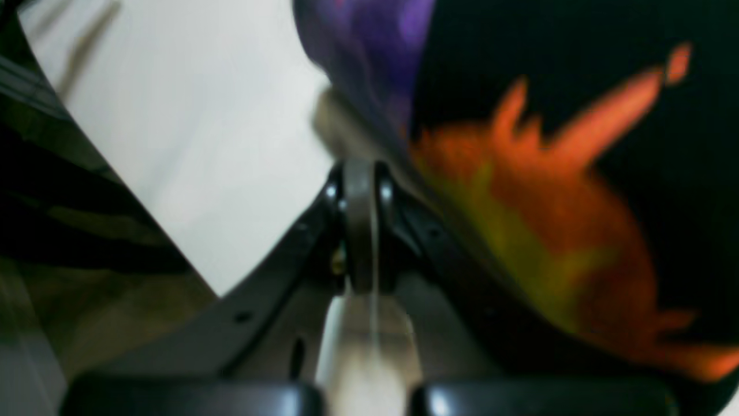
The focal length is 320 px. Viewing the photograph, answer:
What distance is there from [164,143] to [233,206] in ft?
0.21

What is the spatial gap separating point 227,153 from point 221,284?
0.07 metres

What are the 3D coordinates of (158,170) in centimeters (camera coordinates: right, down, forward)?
(-12.0, -2.1, 17.8)

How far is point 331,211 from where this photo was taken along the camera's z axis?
94 mm

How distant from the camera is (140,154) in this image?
185 mm

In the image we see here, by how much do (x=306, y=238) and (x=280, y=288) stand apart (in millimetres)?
18

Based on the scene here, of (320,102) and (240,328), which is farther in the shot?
(320,102)

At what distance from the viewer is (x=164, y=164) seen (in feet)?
0.58

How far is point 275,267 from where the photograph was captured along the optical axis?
0.07 metres

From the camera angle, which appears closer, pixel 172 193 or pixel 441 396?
pixel 441 396

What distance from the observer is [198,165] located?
0.17 meters

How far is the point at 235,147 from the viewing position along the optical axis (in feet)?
0.55

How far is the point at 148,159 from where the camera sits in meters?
0.18

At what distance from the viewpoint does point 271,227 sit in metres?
0.15

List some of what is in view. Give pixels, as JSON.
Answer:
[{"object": "t-shirt", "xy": [578, 144]}]

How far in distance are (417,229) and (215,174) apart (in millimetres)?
127

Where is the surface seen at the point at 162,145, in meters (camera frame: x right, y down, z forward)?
(-0.119, -0.036, 0.180)
